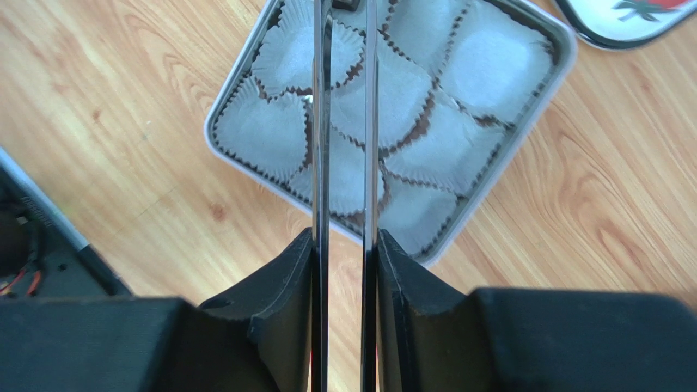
**Question:** Find which of pixel [613, 57] and pixel [104, 216] lies farther from the camera.
**Answer:** pixel [104, 216]

**Question:** For this photo, is pixel [619, 134] or pixel [93, 259] closer to the camera?
**Answer:** pixel [619, 134]

**Question:** Tell me how far it is between pixel [228, 210] and pixel [619, 134]. Use millimetres. Digits only.
**Answer:** 321

**Question:** Can you tell how far pixel [228, 210] is from the camera, in millimetres? Digits only.
**Answer:** 302

